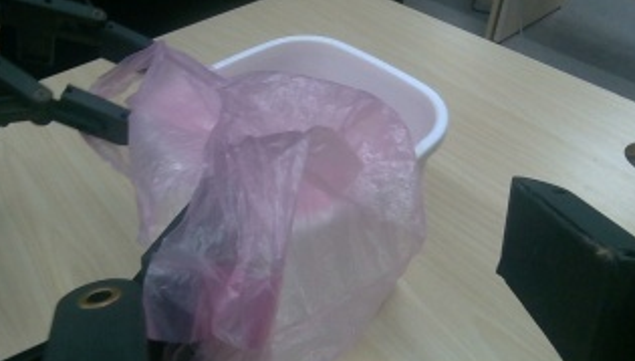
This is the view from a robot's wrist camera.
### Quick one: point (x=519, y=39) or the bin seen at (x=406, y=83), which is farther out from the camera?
point (x=519, y=39)

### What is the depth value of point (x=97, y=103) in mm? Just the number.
221

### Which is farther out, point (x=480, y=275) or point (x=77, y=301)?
point (x=480, y=275)

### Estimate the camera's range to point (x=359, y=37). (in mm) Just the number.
577

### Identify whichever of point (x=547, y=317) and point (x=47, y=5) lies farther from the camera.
point (x=47, y=5)

